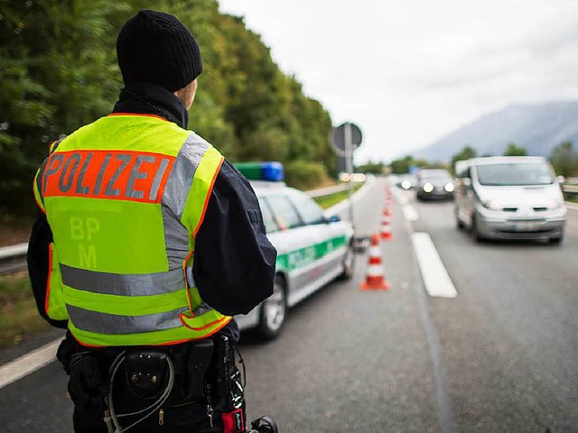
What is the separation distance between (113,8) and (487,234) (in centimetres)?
811

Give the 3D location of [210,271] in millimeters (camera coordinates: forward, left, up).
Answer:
(1438, 228, -160)

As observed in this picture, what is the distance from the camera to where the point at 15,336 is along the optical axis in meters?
4.47

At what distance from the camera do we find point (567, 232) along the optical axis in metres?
11.8

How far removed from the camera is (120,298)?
1485 millimetres

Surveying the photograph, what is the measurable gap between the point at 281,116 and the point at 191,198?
132ft

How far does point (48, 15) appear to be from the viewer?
24.3 ft

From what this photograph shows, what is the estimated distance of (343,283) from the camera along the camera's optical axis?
276 inches

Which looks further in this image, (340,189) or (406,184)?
(406,184)

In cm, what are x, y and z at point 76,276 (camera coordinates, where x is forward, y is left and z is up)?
(156, 68, -19)

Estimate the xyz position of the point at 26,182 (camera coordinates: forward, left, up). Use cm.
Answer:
(914, 487, 63)

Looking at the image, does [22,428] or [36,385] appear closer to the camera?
[22,428]

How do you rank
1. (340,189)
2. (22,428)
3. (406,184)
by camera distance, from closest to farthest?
1. (22,428)
2. (340,189)
3. (406,184)

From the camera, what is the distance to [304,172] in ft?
122

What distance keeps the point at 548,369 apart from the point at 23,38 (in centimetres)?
798

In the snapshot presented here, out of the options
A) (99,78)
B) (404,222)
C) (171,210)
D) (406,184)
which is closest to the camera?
(171,210)

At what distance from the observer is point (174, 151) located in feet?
4.82

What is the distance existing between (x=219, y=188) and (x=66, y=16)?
749 centimetres

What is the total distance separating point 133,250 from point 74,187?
0.91ft

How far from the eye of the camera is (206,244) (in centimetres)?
143

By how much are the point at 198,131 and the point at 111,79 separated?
4.06 meters

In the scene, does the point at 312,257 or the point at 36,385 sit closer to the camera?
the point at 36,385

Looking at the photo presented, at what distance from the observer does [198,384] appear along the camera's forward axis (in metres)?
1.55
